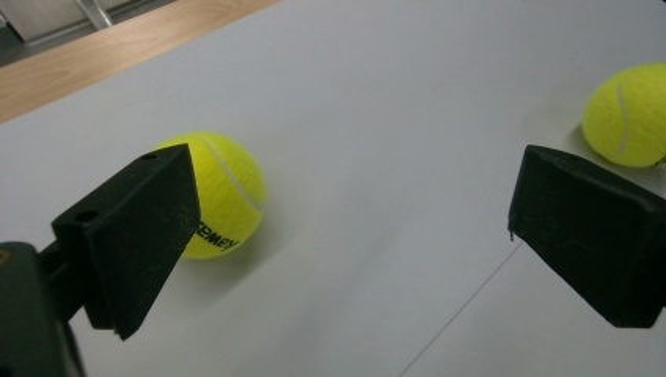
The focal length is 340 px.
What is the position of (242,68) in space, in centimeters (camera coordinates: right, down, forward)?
(-7.4, -9.9, 28.0)

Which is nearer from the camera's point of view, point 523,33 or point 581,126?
point 581,126

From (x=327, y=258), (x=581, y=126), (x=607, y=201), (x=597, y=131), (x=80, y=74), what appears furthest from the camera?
(x=80, y=74)

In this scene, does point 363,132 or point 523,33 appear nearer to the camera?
point 363,132

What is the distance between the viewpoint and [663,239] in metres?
0.059

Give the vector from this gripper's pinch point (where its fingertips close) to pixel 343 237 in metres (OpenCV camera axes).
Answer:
(0.002, 0.034, 0.097)

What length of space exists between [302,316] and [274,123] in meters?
0.137

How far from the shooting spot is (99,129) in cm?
24.1

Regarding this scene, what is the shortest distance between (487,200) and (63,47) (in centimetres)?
39.5

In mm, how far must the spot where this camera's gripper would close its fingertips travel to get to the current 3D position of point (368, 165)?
128

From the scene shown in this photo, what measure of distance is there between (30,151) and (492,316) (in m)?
0.310

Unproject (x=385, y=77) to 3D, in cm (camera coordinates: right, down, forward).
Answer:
(4.4, -9.1, 28.0)

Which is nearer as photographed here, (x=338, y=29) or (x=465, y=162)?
(x=465, y=162)

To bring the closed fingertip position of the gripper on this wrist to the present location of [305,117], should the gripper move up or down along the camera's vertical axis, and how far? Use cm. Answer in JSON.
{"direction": "up", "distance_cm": 4.9}

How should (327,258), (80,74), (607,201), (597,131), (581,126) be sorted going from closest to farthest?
1. (607,201)
2. (327,258)
3. (597,131)
4. (581,126)
5. (80,74)

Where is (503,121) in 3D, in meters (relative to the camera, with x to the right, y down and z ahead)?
(0.131, -0.051, 0.260)

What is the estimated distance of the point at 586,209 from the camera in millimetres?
71

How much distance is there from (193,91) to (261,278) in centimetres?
16.1

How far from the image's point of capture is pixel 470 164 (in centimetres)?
23.7

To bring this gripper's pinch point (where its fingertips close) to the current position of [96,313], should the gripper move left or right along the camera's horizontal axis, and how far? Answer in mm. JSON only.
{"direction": "left", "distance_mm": 50}

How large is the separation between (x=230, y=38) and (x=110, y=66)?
0.375 feet

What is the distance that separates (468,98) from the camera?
272 mm

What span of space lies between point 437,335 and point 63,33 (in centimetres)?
174.0

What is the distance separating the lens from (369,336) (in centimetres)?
17.7

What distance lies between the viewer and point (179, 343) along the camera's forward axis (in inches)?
6.76

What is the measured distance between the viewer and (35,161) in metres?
0.226

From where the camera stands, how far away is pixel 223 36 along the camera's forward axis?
30.0cm
